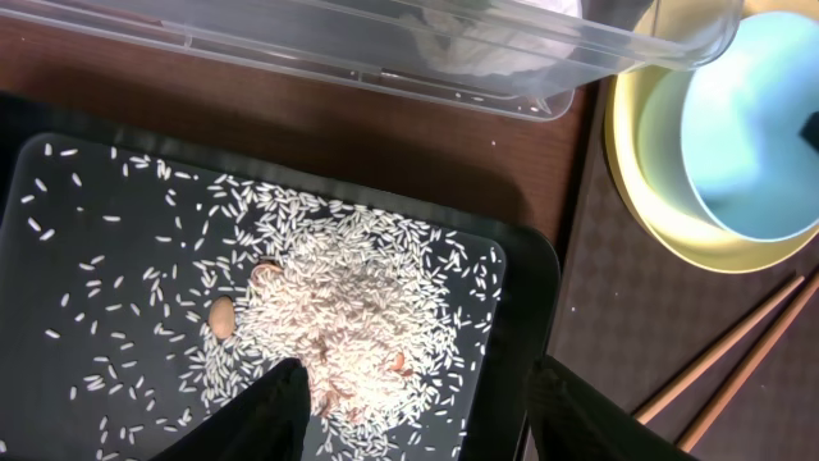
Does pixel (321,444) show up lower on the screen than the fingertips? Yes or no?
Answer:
yes
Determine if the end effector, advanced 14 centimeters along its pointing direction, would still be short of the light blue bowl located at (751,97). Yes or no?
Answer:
yes
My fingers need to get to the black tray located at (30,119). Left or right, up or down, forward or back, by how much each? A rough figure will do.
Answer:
16 centimeters left, 4 centimeters up, 11 centimeters forward
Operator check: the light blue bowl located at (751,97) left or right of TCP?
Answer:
right
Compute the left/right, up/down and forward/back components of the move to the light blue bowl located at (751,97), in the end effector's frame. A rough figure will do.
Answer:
21 centimeters right, 3 centimeters up, 20 centimeters forward
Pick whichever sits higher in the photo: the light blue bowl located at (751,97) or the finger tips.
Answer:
the light blue bowl located at (751,97)
